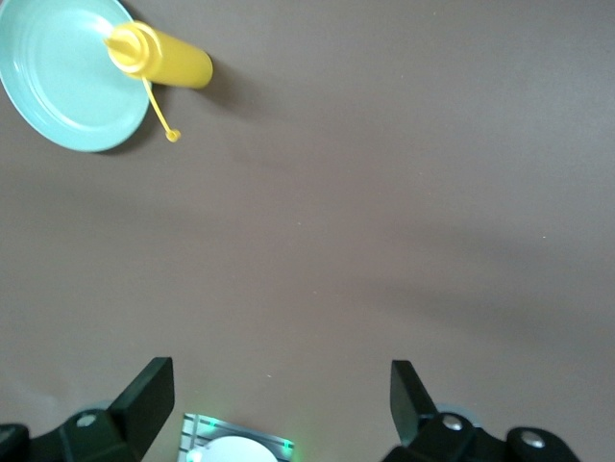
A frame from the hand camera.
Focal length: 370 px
[INFO] left or right from the gripper to the yellow bottle: left
[INFO] Vertical direction from the gripper's centerline to the yellow bottle in wrist view: up
[INFO] move to the thin yellow strap in tool frame (centimetres; count right and down and forward as positive): -12, -13, 22
[INFO] the yellow bottle camera distance (centimetres): 32
